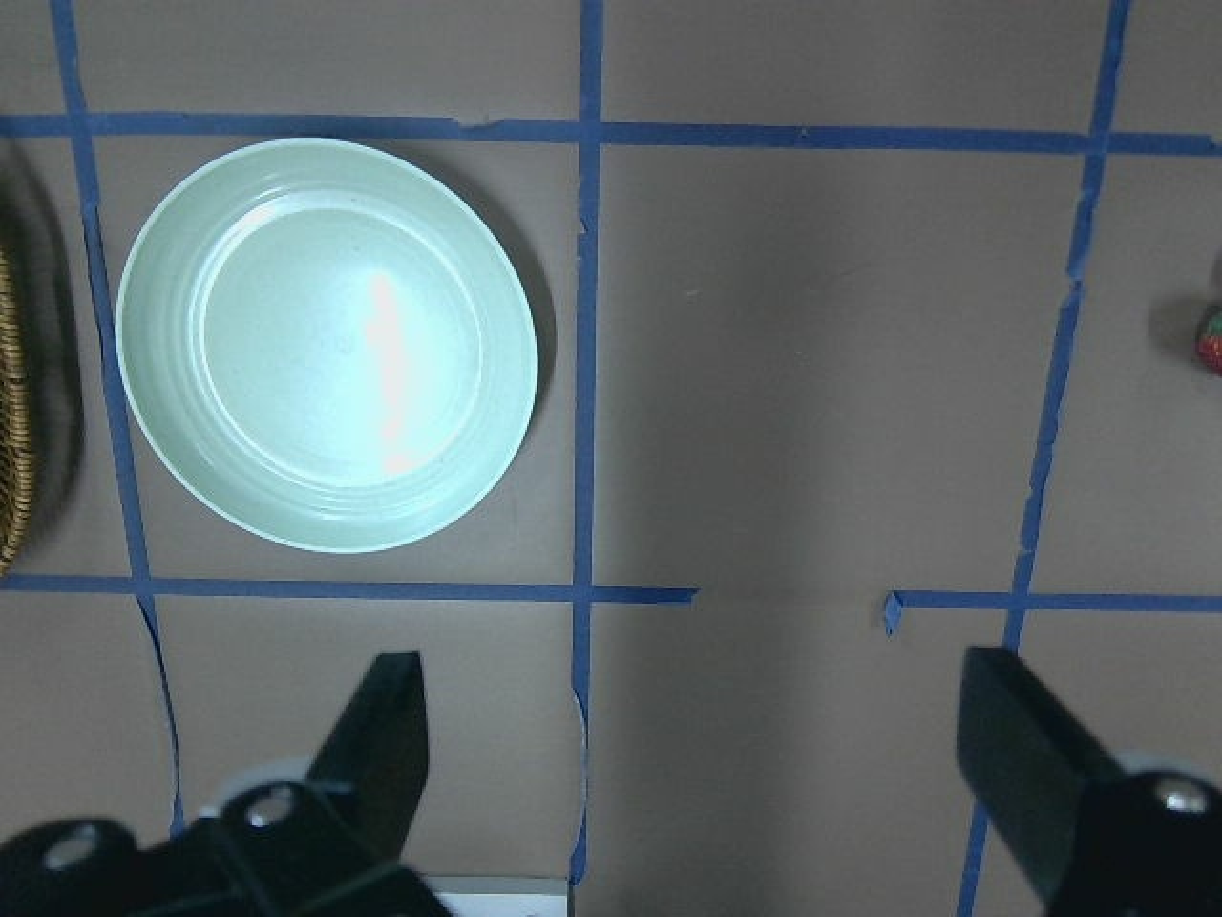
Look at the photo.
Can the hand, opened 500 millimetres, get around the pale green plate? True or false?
True

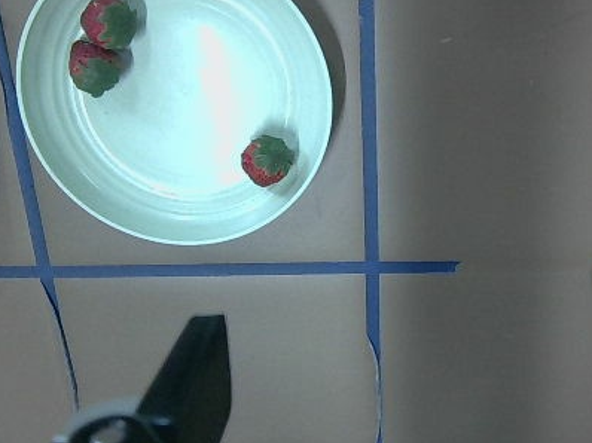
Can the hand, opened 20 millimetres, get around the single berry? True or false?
False

